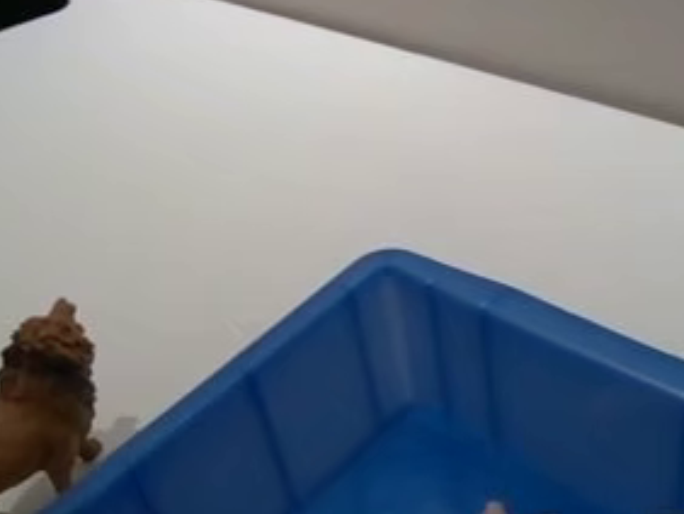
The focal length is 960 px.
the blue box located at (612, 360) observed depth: 277 millimetres
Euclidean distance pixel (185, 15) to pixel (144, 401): 374 millimetres
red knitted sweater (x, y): Not in frame
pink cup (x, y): Not in view
